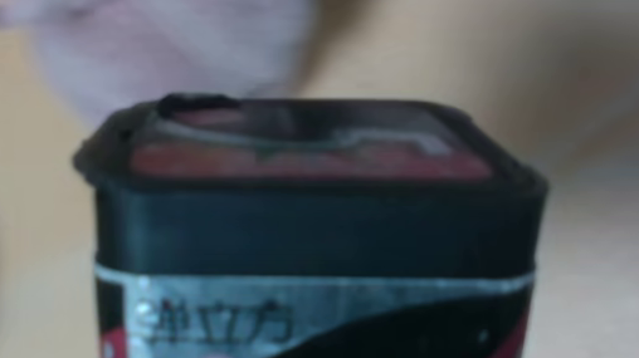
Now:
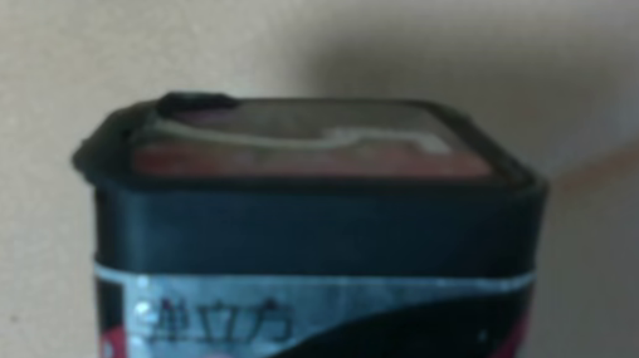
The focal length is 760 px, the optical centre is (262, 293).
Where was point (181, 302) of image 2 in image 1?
moved
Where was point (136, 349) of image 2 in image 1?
moved
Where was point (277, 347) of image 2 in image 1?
moved
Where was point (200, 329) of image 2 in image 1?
moved
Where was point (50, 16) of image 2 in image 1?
out of view
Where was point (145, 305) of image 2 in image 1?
moved
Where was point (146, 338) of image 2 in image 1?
moved
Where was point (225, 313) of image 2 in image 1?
moved
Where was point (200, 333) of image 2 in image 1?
moved
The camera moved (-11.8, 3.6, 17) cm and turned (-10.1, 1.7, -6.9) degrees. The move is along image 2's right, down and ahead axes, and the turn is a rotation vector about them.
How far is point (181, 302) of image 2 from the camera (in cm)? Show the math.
Match in image 1: it moved, so can't triangulate
Depth by eye ~ 6.8 cm
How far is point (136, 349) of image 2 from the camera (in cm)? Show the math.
Match in image 1: it moved, so can't triangulate
Depth by eye ~ 7.0 cm
